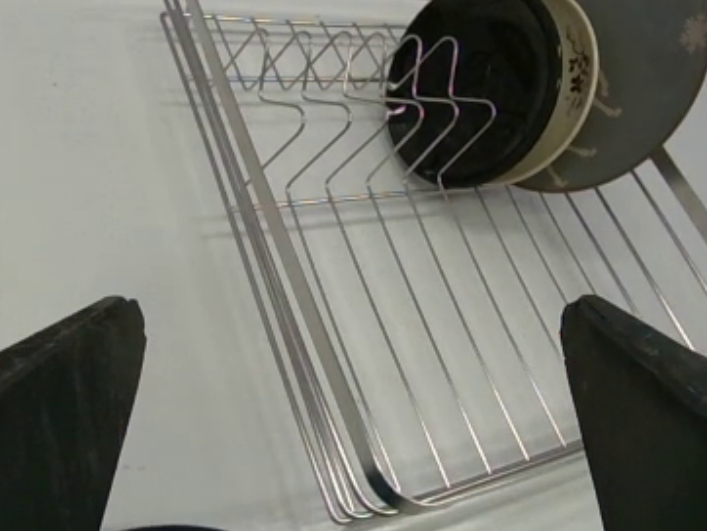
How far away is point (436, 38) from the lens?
558mm

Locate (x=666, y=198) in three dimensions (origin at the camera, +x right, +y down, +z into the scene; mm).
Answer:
(287, -62, 685)

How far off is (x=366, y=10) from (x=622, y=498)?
23.67 inches

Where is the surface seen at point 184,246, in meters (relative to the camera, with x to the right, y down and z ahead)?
(-0.102, -0.012, 0.465)

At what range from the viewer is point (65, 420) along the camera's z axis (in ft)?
0.384

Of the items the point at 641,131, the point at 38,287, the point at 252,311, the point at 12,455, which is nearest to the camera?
the point at 12,455

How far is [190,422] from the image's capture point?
0.411 m

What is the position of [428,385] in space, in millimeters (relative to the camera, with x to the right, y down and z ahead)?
(47, 74, 479)

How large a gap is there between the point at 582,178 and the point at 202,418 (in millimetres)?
303

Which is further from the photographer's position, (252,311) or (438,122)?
(438,122)

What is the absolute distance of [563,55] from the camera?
1.696 ft

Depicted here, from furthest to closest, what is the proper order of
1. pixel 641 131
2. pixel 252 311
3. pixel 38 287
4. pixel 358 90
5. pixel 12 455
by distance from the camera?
pixel 358 90, pixel 641 131, pixel 252 311, pixel 38 287, pixel 12 455

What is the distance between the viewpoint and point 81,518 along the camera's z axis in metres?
0.124

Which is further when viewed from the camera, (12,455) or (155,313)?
(155,313)

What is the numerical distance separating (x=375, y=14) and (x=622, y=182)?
26.5 centimetres

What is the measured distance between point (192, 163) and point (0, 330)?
0.162 metres

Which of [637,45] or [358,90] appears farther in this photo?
[358,90]

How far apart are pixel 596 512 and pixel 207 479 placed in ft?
0.802

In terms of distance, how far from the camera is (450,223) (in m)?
0.561

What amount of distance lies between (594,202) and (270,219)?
351mm

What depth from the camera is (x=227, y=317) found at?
452 millimetres

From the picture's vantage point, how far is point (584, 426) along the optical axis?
13.8 cm

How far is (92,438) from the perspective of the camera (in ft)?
0.419
